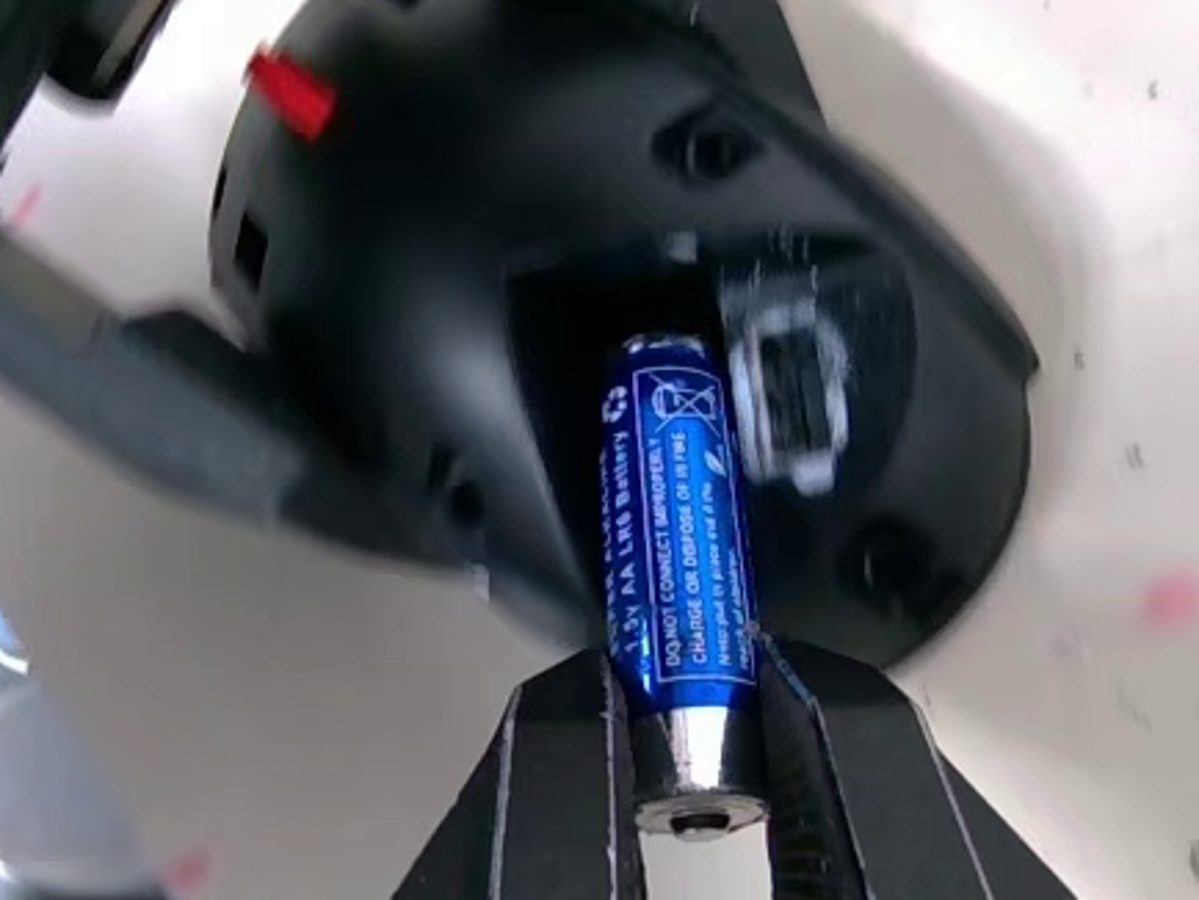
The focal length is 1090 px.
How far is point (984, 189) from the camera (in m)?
0.12
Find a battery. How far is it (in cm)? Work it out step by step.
Pixel: (678, 583)
Edge pixels: (659, 334), (697, 835)
Size in the image = √((697 − 659)² + (835 − 334)²) = 502 px
Real size ≈ 4.8 cm
Depth = focal length × real size / size in the image = 1090 × 4.8 / 502 = 10.4 cm
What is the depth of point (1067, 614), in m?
0.12
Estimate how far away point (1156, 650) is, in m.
0.11
